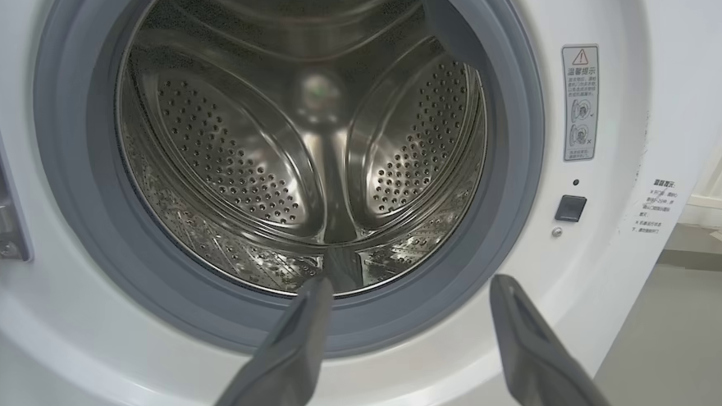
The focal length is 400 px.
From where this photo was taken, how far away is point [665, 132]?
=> 257 millimetres, roughly.
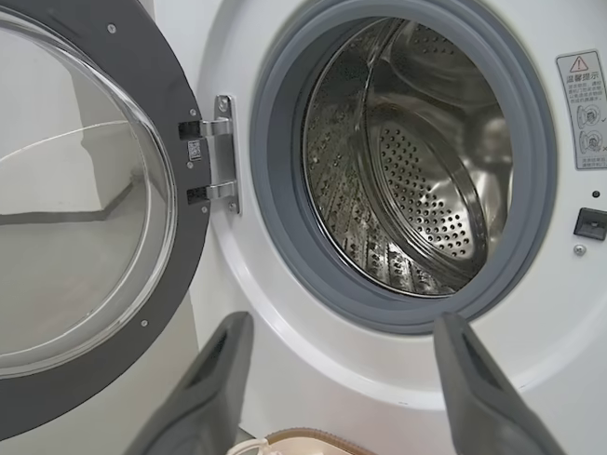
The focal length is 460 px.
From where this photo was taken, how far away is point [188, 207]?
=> 556 millimetres, roughly.
